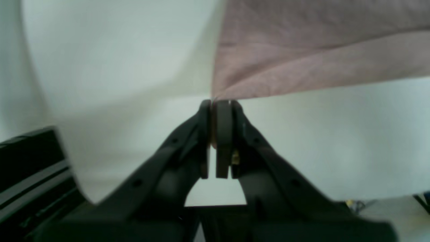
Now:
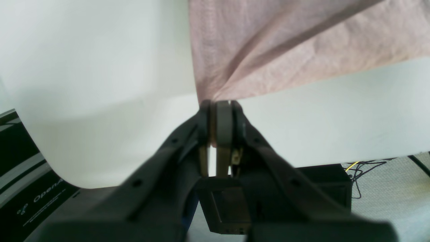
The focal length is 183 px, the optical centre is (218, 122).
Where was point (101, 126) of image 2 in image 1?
[132, 154]
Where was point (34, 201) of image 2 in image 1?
[37, 215]
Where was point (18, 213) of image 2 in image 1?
[21, 225]
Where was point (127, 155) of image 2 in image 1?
hidden
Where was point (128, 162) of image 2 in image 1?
hidden
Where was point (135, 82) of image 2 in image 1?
[167, 122]
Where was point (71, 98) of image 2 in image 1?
[110, 130]
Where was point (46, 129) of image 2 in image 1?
[82, 154]
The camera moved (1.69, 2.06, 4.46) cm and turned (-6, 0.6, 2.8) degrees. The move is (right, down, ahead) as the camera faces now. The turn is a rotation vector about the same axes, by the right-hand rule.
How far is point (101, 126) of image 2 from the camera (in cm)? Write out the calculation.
Same point in image 1: (132, 154)
Lens distortion: small
Without the rotation = (132, 154) rotated by (6, -0.6, -2.8) degrees = (132, 139)
Disparity in x = 132 - 101 = 31 px
Pixels from centre = 132 - 218 = -86 px
Depth = (focal length × move right - pixels from centre × move ahead) / disparity = (183 × 1.69 - (-86) × 4.46) / 31 = (309.27 - (-383.56)) / 31 = 692.83 / 31 = 22.3 cm
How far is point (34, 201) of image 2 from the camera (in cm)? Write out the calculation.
Same point in image 1: (37, 215)
Lens distortion: too large to triangulate
Estimated depth ≈ 95.2 cm
